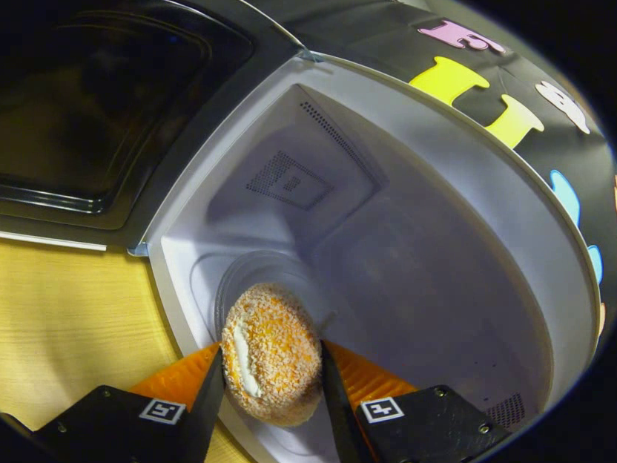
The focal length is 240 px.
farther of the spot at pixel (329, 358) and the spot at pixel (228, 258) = The spot at pixel (228, 258).
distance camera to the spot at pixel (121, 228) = 15.3 centimeters.
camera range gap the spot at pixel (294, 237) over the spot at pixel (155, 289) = 15.4 centimeters.
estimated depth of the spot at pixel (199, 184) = 16.0 centimeters.
